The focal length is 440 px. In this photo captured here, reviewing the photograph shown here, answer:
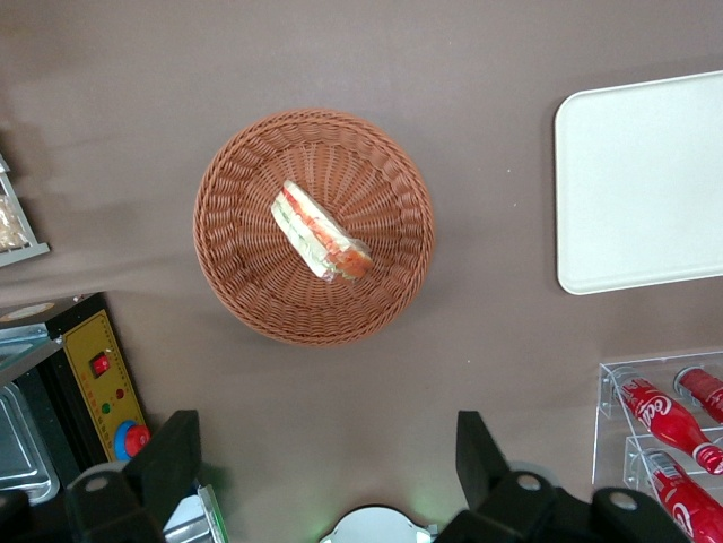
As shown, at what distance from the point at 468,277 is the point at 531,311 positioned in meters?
0.107

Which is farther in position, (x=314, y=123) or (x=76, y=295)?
(x=76, y=295)

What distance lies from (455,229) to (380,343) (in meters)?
0.195

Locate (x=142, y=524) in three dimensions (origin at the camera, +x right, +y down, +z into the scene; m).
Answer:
(-0.043, 0.048, 0.085)

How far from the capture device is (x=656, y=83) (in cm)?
53.7

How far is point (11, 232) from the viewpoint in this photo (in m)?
0.562

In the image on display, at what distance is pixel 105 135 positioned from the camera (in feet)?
1.807

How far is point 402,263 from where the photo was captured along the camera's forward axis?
22.50 inches

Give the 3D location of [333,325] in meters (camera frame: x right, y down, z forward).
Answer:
(-0.041, 0.064, 0.585)

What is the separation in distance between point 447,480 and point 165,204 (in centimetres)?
59.5

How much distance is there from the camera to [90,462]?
548 mm

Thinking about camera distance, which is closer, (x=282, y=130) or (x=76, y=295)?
(x=282, y=130)

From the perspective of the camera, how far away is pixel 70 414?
1.726 feet

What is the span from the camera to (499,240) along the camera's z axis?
59.4cm

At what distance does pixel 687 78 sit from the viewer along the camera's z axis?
0.536 meters

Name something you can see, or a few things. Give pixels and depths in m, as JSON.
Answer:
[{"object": "sandwich", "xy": [319, 233], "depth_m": 0.486}, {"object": "basket", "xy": [237, 272], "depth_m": 0.580}]

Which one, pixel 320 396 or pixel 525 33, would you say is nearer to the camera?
pixel 525 33

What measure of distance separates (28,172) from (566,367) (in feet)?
2.581
